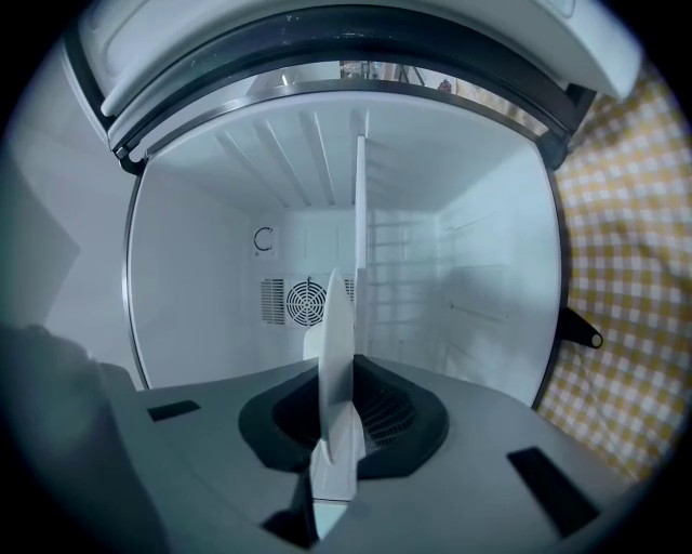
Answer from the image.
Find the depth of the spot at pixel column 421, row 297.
It's roughly 28.4 cm from the lens.
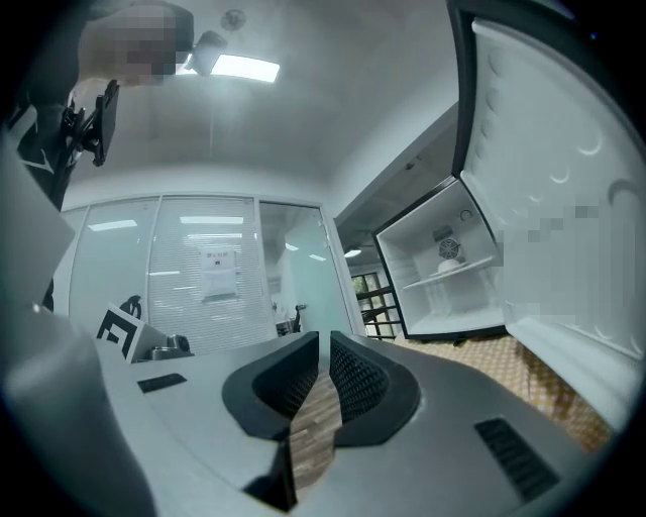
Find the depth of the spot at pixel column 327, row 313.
It's roughly 179.1 cm from the lens.
